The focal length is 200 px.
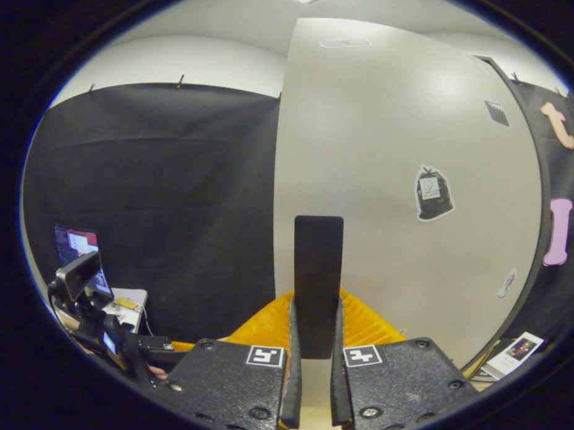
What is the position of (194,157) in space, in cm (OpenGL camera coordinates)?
(-51.5, 35.1, -96.4)

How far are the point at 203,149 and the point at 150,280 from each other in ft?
2.905

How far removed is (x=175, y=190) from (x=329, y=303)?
1123mm

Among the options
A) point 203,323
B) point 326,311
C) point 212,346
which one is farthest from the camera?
point 203,323

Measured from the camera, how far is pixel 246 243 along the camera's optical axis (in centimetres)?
97.1

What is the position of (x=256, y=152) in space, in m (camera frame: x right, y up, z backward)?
(-0.175, 0.388, -1.041)

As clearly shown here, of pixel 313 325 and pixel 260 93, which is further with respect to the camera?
pixel 260 93

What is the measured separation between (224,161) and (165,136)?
406 millimetres

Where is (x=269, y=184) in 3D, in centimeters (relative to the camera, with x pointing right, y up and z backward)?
(-9.8, 18.7, -107.9)

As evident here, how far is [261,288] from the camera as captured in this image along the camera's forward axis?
3.235 feet

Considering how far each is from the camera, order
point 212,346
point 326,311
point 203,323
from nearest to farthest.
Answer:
point 212,346, point 326,311, point 203,323

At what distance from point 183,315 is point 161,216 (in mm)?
671

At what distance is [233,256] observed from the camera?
2.982 feet

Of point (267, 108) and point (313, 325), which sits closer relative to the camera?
point (313, 325)

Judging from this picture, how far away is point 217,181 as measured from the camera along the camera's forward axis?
0.977m

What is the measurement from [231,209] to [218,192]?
13.2 cm

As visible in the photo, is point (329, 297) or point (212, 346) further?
point (329, 297)

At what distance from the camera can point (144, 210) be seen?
93.2 centimetres

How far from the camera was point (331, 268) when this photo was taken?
4.57 inches

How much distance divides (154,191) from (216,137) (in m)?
0.503

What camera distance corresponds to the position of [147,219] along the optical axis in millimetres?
942

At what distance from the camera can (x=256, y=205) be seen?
1.029 metres

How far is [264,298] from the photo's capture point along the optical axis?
3.222 ft
